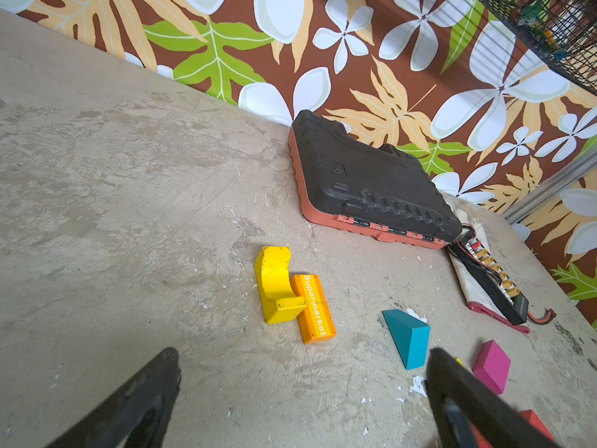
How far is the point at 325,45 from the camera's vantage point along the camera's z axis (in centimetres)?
41.2

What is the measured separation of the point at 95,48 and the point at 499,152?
820 millimetres

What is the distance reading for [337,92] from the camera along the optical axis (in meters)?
0.466

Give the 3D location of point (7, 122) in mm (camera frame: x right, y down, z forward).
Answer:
(-261, -85, 228)

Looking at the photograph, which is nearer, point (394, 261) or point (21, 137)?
point (21, 137)

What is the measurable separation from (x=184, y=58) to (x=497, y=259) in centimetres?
69.1

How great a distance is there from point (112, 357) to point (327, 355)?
16.2 cm

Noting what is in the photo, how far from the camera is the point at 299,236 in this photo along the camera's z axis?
0.993ft

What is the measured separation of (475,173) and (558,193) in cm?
26.6

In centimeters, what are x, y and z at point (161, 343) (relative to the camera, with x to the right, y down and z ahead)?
(-9.6, 7.8, 17.8)

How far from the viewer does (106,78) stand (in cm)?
32.4

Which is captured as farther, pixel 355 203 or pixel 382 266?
pixel 382 266

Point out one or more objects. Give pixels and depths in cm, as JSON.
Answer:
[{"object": "yellow arch block", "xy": [275, 286], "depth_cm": 23.3}]

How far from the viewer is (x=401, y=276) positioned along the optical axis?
342 millimetres

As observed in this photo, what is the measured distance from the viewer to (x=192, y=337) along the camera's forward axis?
18.8 centimetres

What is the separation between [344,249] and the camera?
1.060 ft

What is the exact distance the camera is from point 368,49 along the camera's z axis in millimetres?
422

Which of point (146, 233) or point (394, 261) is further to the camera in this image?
point (394, 261)
